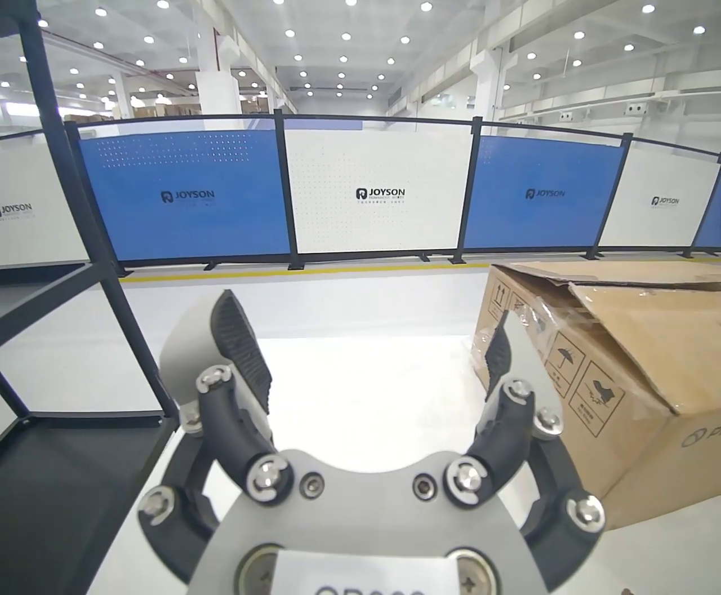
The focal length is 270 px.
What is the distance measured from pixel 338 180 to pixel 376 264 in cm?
79.2

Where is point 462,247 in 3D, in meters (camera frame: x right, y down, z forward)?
(0.876, -0.471, 2.488)

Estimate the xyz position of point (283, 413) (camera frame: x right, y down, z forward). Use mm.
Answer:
(-104, 143, 328)

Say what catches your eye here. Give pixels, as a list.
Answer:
- box (621, 349)

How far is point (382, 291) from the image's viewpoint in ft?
6.596

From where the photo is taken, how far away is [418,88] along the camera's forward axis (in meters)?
5.912

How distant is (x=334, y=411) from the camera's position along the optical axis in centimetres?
33.2

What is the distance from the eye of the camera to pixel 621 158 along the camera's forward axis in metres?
2.210

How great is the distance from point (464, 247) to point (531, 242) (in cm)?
66.9

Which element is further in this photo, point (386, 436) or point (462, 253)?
point (462, 253)

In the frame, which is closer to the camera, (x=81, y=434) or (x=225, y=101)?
(x=81, y=434)

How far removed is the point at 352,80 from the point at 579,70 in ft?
16.672

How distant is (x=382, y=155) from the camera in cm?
204.7

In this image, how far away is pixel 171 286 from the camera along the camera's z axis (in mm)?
2037

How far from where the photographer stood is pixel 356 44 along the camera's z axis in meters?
5.293

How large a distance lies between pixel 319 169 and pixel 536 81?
6.949 meters

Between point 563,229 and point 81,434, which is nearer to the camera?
point 81,434

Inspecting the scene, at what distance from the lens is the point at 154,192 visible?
1958 millimetres
